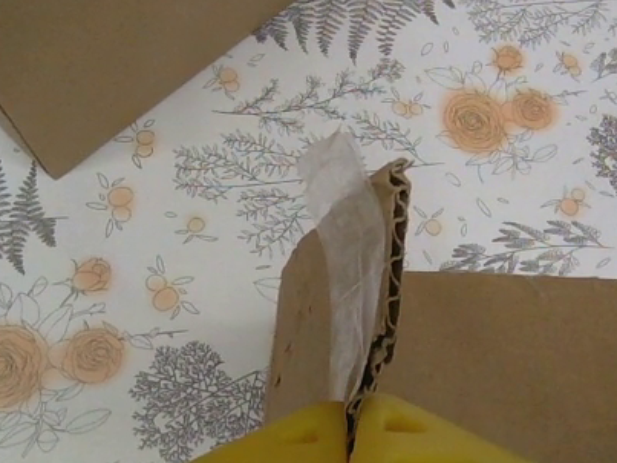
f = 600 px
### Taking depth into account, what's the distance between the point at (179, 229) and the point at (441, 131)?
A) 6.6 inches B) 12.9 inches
A)

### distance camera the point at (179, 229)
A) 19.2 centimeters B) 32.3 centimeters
B)

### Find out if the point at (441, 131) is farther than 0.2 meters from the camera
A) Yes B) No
A)

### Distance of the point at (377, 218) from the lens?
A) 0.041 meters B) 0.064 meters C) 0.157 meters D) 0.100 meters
D)

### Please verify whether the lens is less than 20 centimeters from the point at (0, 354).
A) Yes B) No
B)

